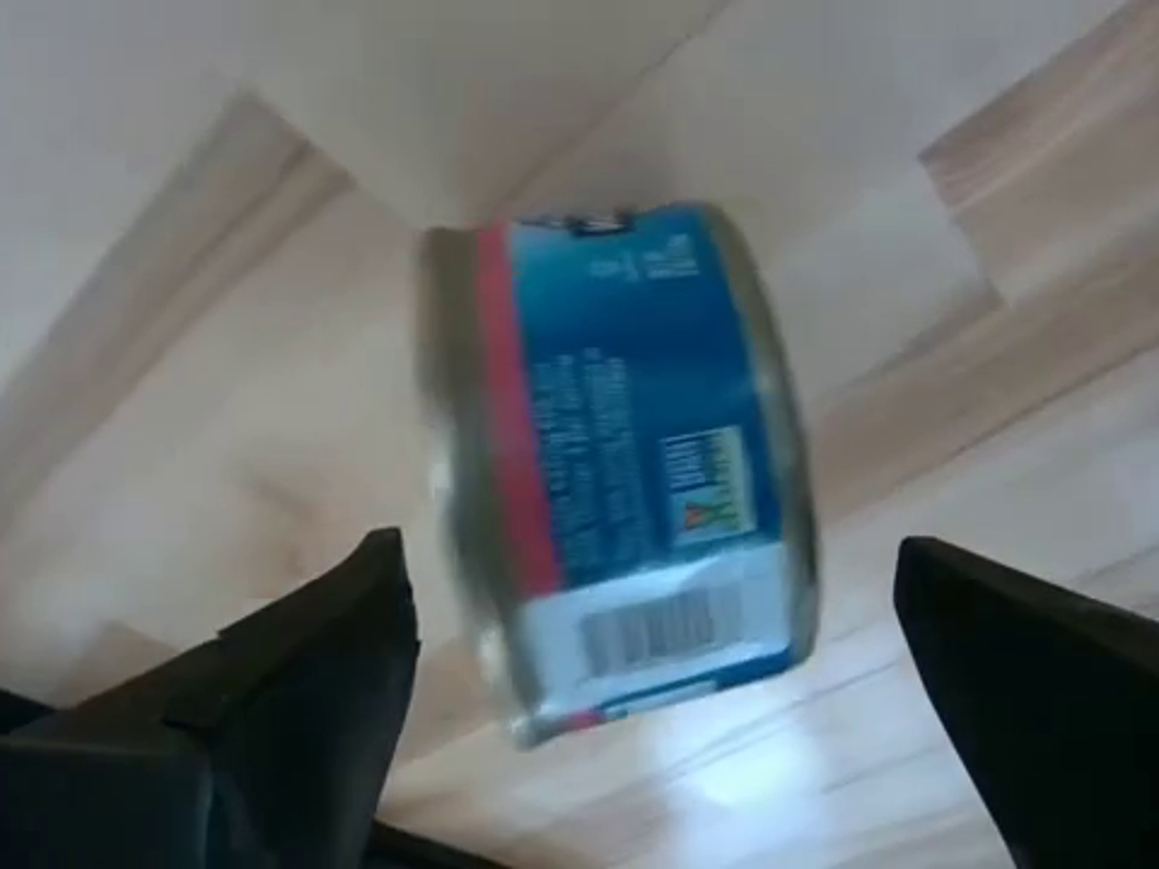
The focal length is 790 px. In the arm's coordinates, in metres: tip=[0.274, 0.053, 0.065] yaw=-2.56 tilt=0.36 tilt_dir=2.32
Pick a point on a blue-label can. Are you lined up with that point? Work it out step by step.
Blue-label can: pixel (626, 471)
Where the gripper would land: (672, 571)
Gap right in the image ≈ -0.007 m
Gap up in the image ≈ 0.024 m
Image right, in the arm's axes = (cos(yaw), sin(yaw)) = (cos(-2.56), sin(-2.56)) = (-0.836, -0.549)
Image up, in the arm's axes = (-sin(yaw), cos(yaw)) = (0.549, -0.836)
Move = gap right · image right + gap up · image up = -0.007 · (-0.836, -0.549) + 0.024 · (0.549, -0.836) = (0.019, -0.016) m
Target = tip + move = (0.274, 0.053) + (0.019, -0.016) = (0.293, 0.037) m
Length of the move = √(0.019² + (-0.016)²) = 0.025 m
Lined up (within 0.02 m)? 0.025 ≥ 0.02, so no
